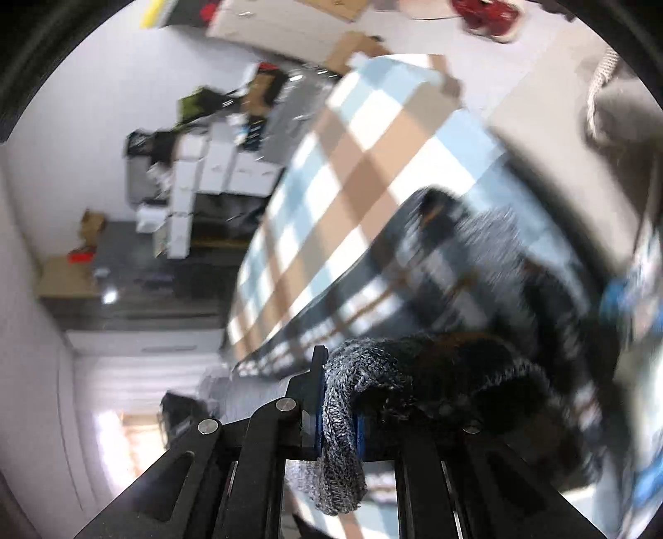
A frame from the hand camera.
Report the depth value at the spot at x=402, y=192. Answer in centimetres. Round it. 21 cm.
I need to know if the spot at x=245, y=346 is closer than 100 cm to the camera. Yes.
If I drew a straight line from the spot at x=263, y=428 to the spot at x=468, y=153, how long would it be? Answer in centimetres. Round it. 20 cm.
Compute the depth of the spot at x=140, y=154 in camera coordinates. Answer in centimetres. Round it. 89 cm.
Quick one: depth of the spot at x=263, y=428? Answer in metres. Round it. 0.07 m.
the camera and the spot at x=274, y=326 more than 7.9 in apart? Yes.
